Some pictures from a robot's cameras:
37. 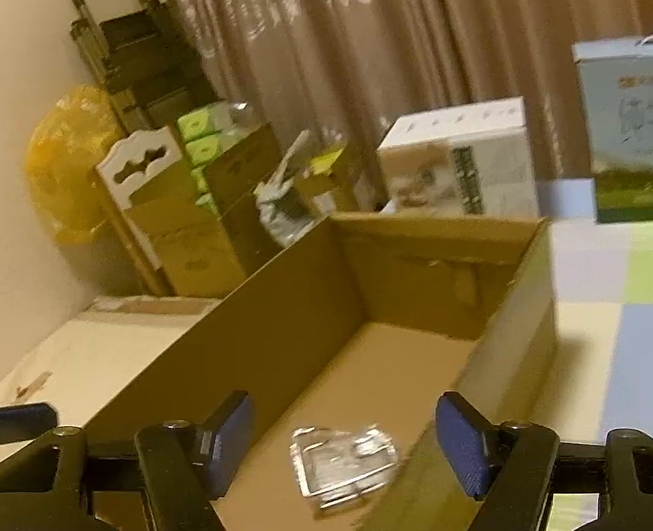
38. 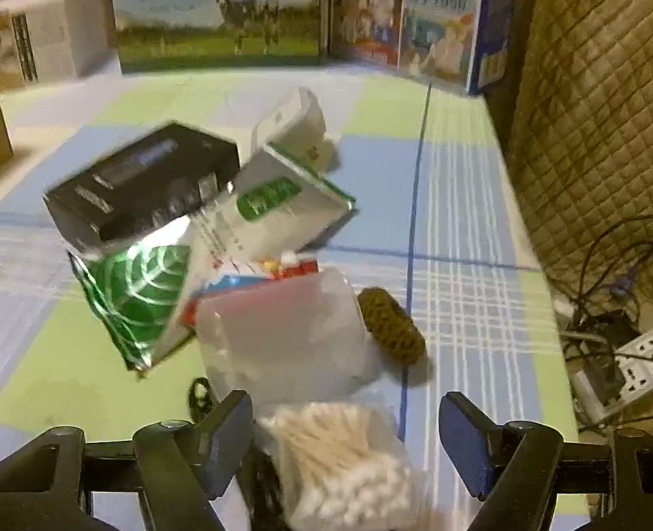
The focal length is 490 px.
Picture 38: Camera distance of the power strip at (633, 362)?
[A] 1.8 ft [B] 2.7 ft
A
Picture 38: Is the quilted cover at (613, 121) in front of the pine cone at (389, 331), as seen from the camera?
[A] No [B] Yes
A
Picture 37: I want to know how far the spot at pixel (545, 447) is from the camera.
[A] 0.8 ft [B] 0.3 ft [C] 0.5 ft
B
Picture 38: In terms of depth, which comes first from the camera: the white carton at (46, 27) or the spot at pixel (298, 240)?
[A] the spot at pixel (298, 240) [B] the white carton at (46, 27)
A
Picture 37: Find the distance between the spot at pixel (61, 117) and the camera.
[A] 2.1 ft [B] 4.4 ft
B
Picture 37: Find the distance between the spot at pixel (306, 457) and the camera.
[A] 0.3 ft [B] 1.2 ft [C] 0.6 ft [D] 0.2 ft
B
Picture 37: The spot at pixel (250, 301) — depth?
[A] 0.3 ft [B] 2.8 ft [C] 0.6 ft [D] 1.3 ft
D
